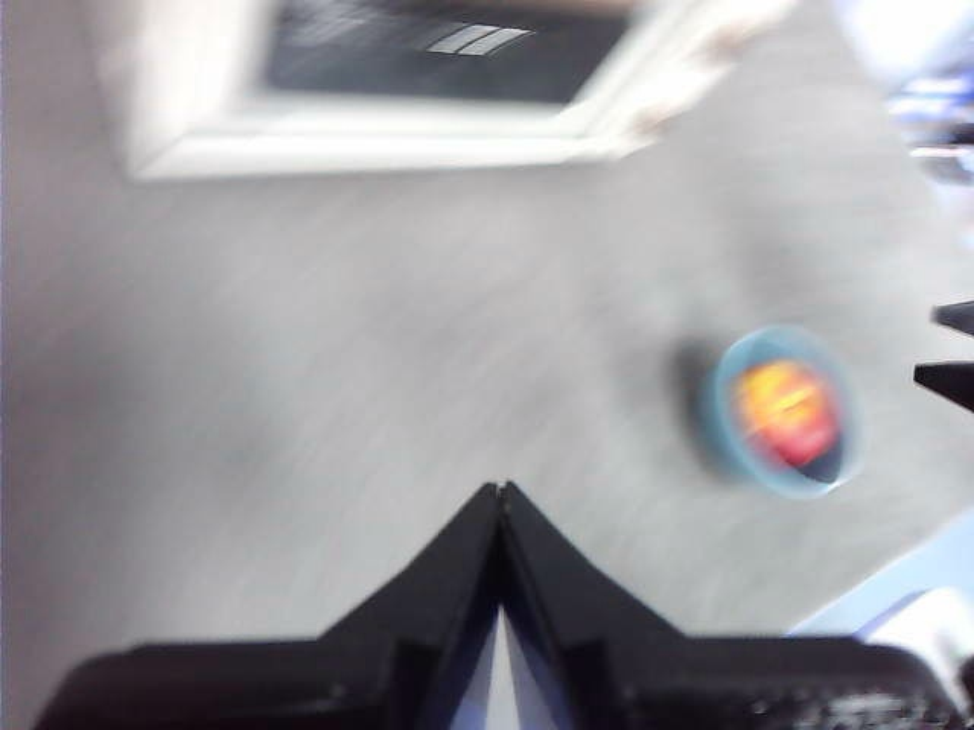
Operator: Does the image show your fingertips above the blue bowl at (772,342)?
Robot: no
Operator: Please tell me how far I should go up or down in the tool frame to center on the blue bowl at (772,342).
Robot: down by 9.3 cm
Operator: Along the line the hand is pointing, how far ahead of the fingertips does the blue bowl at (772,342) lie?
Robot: 38.2 cm
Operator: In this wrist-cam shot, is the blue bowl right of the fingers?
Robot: yes
